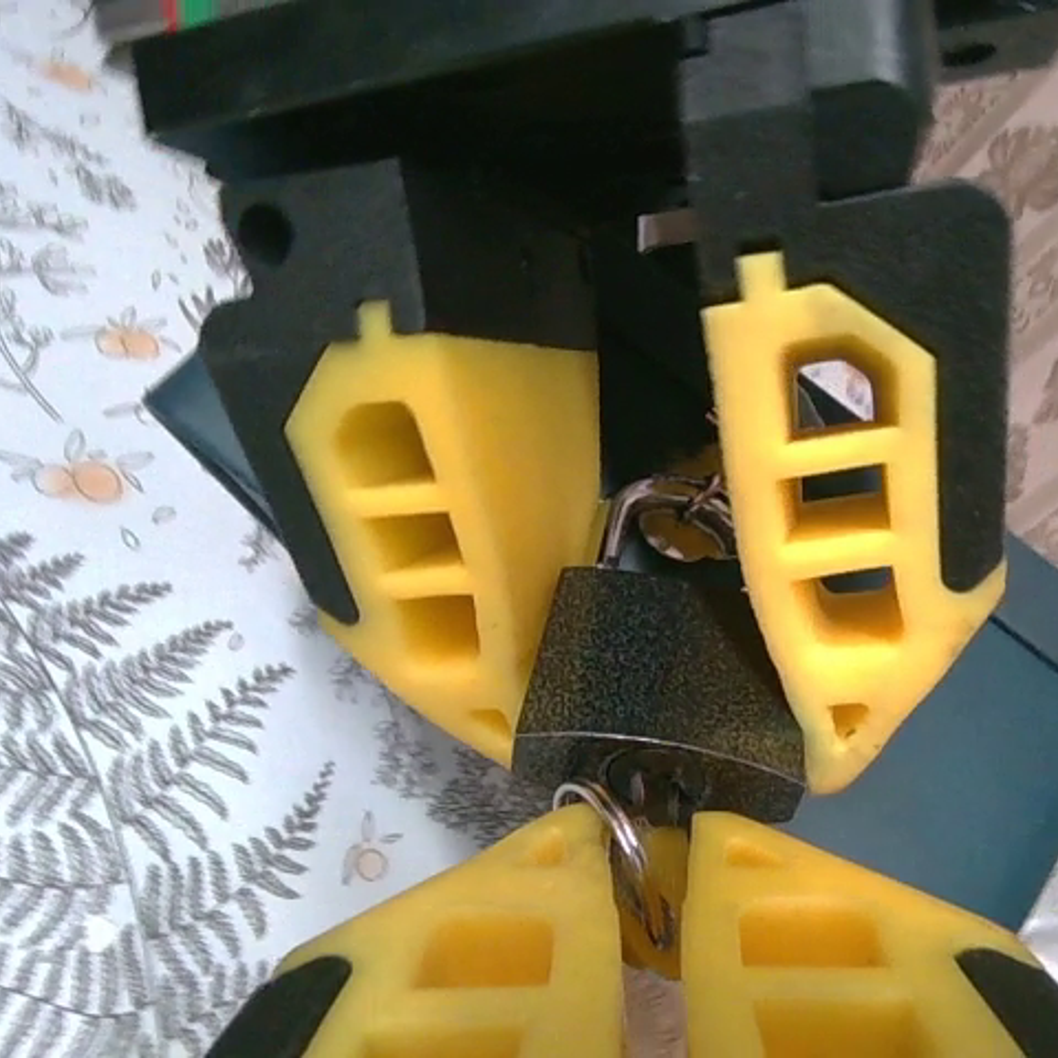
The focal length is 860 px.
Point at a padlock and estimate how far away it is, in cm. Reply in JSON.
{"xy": [657, 704], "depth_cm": 9.6}
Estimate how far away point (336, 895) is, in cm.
20.2
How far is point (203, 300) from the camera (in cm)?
29.3
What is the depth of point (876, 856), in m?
0.124
